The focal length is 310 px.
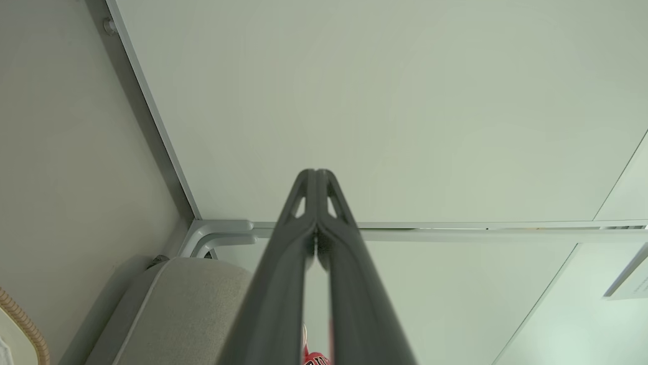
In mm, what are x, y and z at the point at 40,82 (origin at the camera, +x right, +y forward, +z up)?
(-521, 509, 185)

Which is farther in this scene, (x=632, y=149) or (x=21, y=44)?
(x=632, y=149)

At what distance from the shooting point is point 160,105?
704 mm

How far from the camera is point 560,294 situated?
1.001m

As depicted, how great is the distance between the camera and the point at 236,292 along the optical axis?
688 mm

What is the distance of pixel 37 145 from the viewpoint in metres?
0.497

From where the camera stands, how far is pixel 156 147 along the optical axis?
834mm

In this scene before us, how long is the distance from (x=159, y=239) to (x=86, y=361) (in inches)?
13.69

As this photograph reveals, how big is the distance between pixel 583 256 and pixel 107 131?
1.337 meters

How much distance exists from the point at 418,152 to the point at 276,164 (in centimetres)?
35.7

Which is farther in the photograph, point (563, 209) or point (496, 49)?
point (563, 209)

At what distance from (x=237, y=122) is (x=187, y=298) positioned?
0.426 m

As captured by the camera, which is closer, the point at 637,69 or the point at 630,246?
the point at 637,69

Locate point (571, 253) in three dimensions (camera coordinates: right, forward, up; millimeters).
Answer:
(727, 899, -210)

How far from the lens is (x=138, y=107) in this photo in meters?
0.779

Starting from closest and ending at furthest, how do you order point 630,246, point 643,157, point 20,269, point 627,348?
point 20,269, point 643,157, point 630,246, point 627,348

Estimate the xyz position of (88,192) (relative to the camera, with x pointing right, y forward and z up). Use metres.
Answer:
(-0.501, 0.606, -0.022)

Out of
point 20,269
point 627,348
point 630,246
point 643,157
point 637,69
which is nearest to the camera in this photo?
point 20,269

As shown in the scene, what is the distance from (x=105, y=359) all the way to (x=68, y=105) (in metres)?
0.528

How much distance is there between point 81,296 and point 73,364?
12.7cm

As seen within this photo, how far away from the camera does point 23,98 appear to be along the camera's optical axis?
47.6cm

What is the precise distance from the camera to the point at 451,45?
0.603 m

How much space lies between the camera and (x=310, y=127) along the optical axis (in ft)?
2.385
